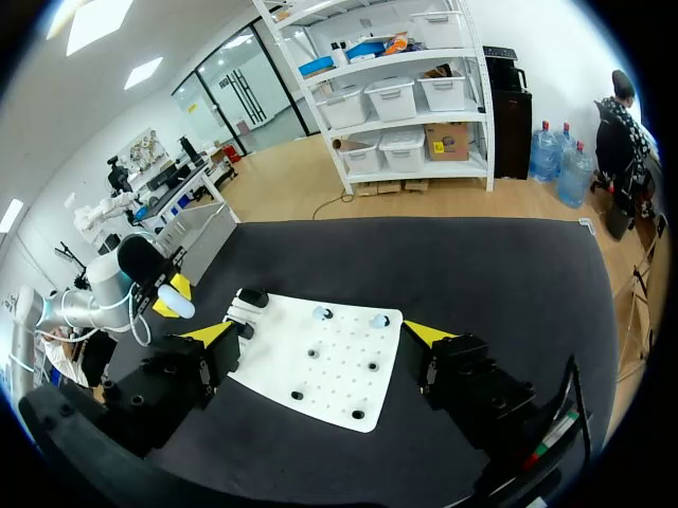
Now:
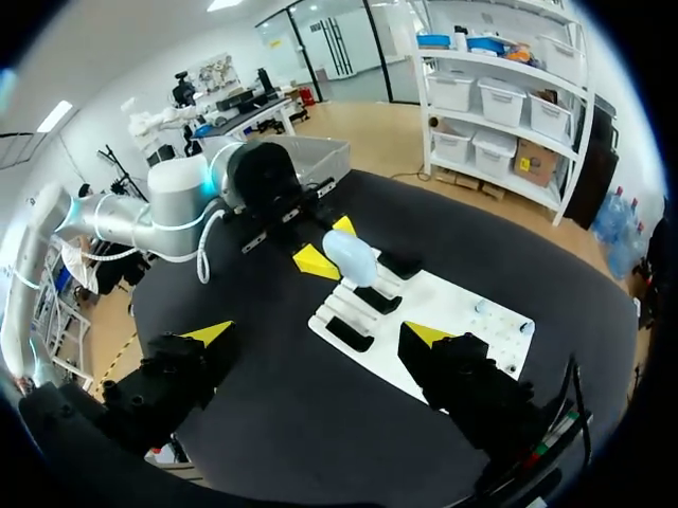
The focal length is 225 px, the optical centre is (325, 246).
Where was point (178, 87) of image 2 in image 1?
[112, 173]
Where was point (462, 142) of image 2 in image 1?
[370, 152]
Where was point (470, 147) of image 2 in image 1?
[380, 154]
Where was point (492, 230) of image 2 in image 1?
[349, 234]
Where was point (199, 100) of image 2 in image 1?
[134, 181]
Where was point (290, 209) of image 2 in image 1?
[158, 277]
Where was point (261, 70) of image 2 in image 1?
[182, 139]
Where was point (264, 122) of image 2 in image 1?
[197, 190]
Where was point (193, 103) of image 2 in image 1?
[128, 187]
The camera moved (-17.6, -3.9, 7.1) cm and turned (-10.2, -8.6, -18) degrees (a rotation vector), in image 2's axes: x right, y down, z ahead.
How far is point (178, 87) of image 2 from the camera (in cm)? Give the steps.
Match in image 1: (112, 173)
Lens distortion: too large to triangulate
Depth by eye ≈ 202.1 cm
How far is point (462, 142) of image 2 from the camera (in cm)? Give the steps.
Match in image 1: (370, 152)
Lens distortion: too large to triangulate
Depth by eye ≈ 120.4 cm
